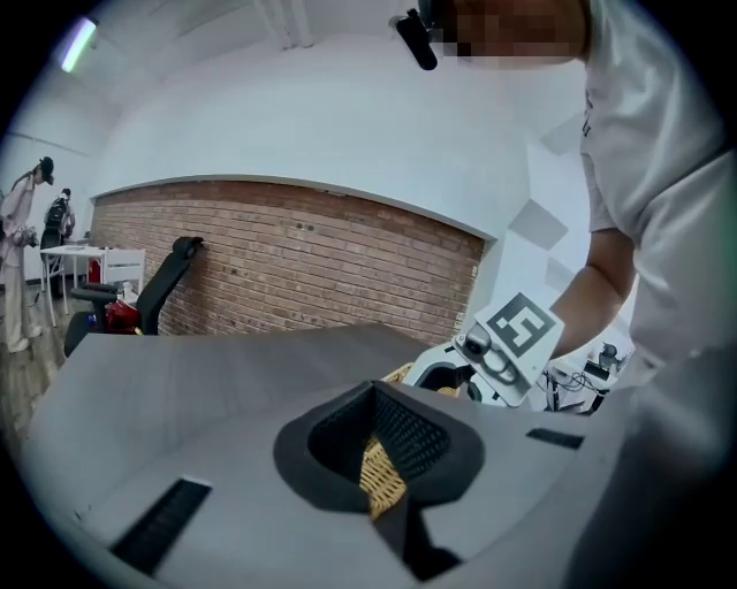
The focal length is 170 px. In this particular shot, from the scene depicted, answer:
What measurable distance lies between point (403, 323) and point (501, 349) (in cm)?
88.2

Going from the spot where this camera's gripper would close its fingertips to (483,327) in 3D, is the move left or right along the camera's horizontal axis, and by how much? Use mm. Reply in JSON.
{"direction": "right", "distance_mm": 114}

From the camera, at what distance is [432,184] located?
2.558 ft

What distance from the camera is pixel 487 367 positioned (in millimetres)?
156

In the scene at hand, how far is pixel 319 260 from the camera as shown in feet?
3.10

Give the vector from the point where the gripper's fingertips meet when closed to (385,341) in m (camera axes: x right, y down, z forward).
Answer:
(0.059, 0.144, 0.620)

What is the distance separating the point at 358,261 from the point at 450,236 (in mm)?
568

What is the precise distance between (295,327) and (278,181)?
0.85 m

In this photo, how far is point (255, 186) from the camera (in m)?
0.85

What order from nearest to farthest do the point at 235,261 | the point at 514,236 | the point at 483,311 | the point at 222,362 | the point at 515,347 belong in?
the point at 515,347 < the point at 483,311 < the point at 222,362 < the point at 514,236 < the point at 235,261

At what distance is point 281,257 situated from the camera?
3.054ft

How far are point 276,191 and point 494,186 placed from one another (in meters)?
1.28

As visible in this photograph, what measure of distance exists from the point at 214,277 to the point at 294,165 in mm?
870

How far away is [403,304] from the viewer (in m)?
1.00

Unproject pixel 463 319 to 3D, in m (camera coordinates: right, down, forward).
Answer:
(0.600, 0.154, 1.029)

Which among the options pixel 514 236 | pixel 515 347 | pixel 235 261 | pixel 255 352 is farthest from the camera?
pixel 235 261

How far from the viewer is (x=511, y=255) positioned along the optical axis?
78.6 cm

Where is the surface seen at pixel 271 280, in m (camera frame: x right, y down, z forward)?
(-0.583, -0.090, 0.947)

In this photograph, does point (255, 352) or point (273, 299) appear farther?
point (273, 299)

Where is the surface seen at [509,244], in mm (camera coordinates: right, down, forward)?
(761, -278, 777)

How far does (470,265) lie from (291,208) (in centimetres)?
111.9

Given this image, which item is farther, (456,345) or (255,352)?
(255,352)

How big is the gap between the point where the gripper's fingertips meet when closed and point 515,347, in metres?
0.14

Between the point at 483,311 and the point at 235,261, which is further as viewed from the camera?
the point at 235,261

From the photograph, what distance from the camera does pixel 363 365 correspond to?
19.46 inches

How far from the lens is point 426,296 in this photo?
3.279ft

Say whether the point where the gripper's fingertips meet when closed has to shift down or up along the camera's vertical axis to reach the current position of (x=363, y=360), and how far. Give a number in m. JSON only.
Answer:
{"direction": "down", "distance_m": 0.151}
